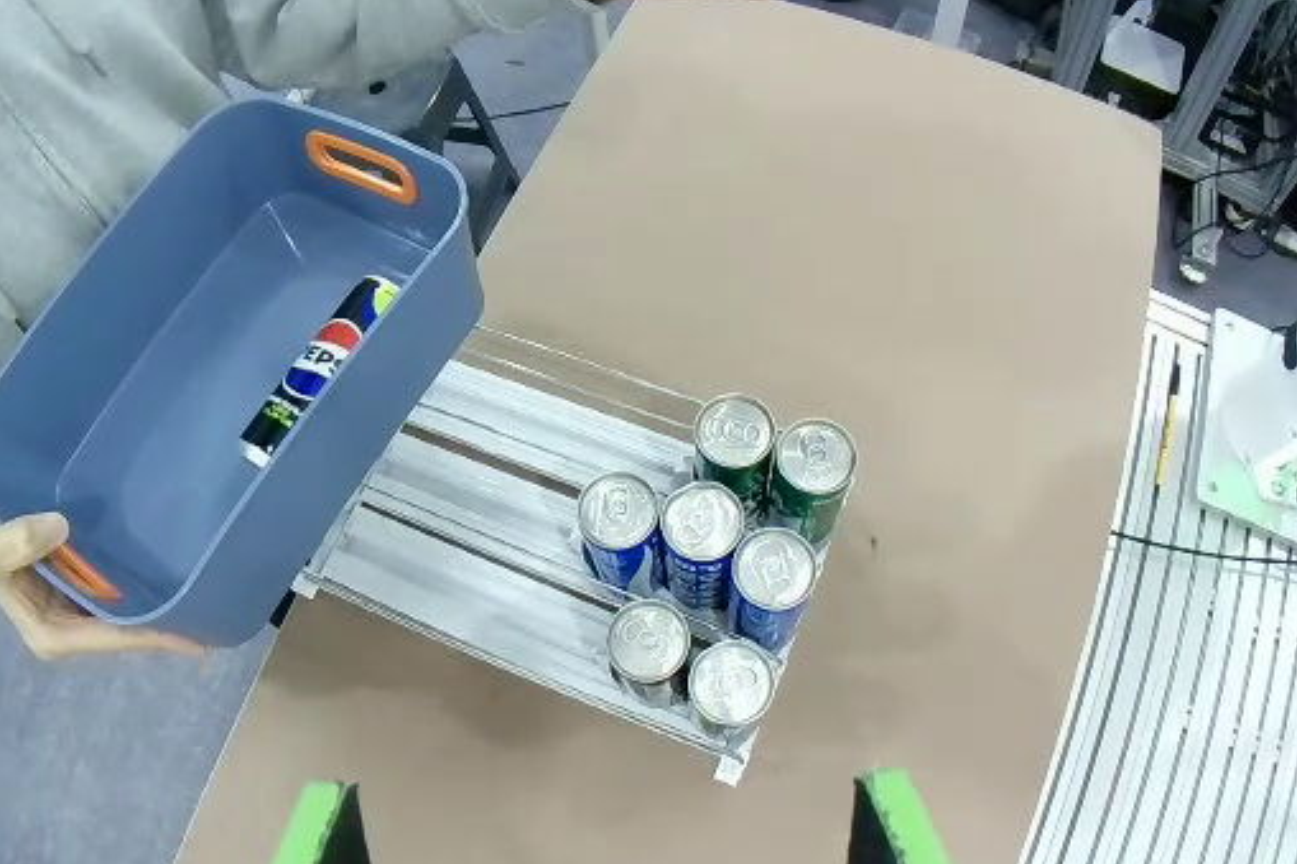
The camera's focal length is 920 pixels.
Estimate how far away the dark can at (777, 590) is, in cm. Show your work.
Real span ≈ 4.8 cm
Endpoints: (733, 573), (806, 602)
Span in the image = √((806 - 733)² + (602 - 573)²) = 79 px
Distance = focal length · real span / span in the image = 920 · 4.8 / 79 = 55.9 cm
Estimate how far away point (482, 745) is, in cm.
66.2
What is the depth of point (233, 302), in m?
0.54
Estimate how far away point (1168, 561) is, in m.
0.79
